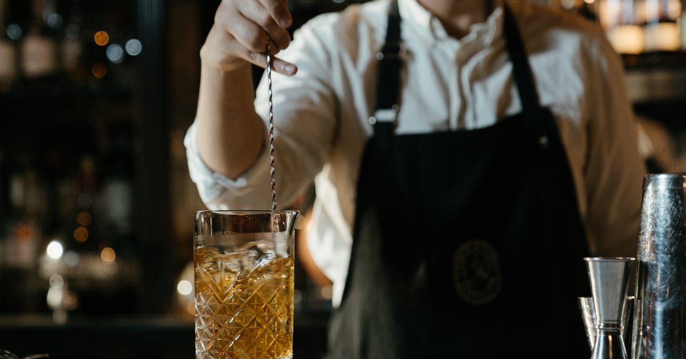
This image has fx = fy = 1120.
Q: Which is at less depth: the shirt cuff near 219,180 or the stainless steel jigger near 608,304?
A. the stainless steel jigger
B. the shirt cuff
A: A. the stainless steel jigger
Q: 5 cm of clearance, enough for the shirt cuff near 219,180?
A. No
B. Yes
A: A. No
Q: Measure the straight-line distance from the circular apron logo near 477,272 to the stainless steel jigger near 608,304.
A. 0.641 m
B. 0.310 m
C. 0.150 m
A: A. 0.641 m
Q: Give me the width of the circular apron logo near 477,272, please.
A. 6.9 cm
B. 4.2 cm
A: A. 6.9 cm
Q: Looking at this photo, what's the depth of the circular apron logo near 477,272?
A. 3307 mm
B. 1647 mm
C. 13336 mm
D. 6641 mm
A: B. 1647 mm
